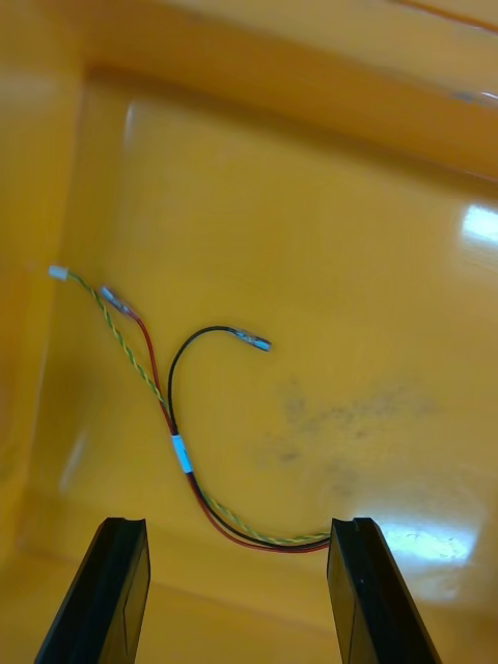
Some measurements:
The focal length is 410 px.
From the viewpoint of this photo, the spot at column 410, row 337 is 0.196 m away.
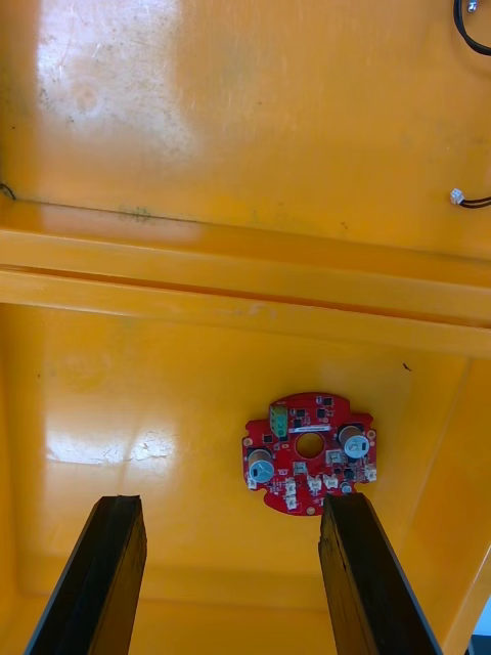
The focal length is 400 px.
From the viewpoint of this photo, the spot at column 248, row 412 is 0.273 m away.
